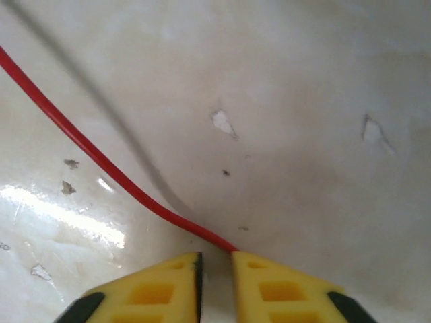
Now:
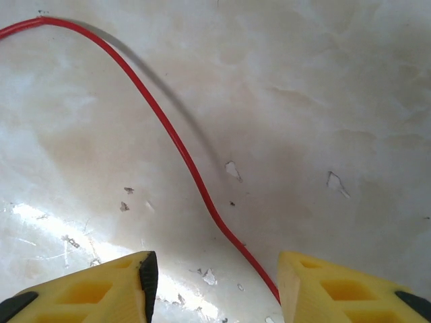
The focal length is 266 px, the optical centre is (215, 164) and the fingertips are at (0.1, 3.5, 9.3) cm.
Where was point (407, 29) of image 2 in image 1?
out of view
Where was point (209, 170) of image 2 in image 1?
[190, 125]
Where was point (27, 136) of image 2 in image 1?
out of view
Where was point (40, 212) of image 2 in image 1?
out of view
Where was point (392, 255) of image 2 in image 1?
out of view
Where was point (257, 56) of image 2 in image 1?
out of view
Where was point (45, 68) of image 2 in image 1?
out of view
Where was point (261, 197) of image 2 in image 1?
[268, 160]
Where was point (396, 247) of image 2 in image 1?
out of view
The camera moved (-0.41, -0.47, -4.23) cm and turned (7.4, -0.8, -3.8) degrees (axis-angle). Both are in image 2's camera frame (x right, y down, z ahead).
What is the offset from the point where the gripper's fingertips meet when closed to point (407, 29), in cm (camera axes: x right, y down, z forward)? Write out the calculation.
Same point in image 1: out of view, so can't triangulate
Depth ≈ 13.2 cm
Right of the camera = (x - centre x) * depth / focal length = (407 - 215) * 13.2 / 266 = 9.5 cm
Down from the camera = (y - centre y) * depth / focal length = (29 - 164) * 13.2 / 266 = -6.7 cm
From the fingertips = (right, down, depth) - fingertips = (9.5, -6.7, 13.2) - (0.1, 3.5, 9.3) = (9.4, -10.2, 3.9) cm
If I closed now, would that point be between the fingertips? no
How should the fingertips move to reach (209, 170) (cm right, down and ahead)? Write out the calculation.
Same point in image 1: (190, 125)
Lens distortion: small
With the camera's turn undone = (190, 125) rotated by (-7.4, 0.8, 3.8) degrees = (195, 158)
Shift in x = 195 - 209 = -14 px
Pixels from centre = 195 - 215 = -20 px
Depth = (focal length * move right - pixels from centre * move ahead) / shift = (266 * (-0.41) - (-20) * (-4.23)) / (-14) = (-109.06 - 84.6) / (-14) = -193.66 / (-14) = 13.8 cm
Right of the camera = (x - centre x) * depth / focal length = (209 - 215) * 13.8 / 266 = -0.3 cm
Down from the camera = (y - centre y) * depth / focal length = (170 - 164) * 13.8 / 266 = 0.3 cm
From the fingertips = (right, down, depth) - fingertips = (-0.3, 0.3, 13.8) - (0.1, 3.5, 9.3) = (-0.4, -3.2, 4.5) cm
If I closed now, would that point be between the fingertips? no
